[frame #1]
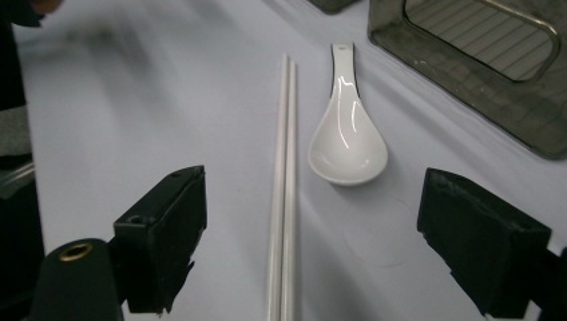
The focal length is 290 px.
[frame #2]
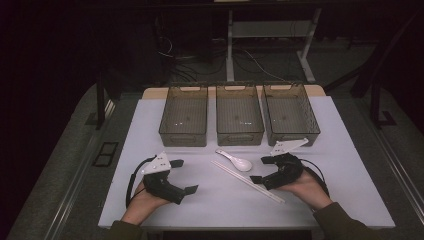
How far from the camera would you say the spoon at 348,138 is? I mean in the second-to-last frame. The depth is 7.0 in.
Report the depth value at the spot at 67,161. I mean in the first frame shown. Approximately 8.3 in.
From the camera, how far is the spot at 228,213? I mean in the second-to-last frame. Estimated at 6.7 in.
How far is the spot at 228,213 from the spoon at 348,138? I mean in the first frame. approx 3.3 in
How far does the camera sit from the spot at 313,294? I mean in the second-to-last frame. The depth is 5.5 in.
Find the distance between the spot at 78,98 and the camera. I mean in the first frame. It's 9.7 in away.
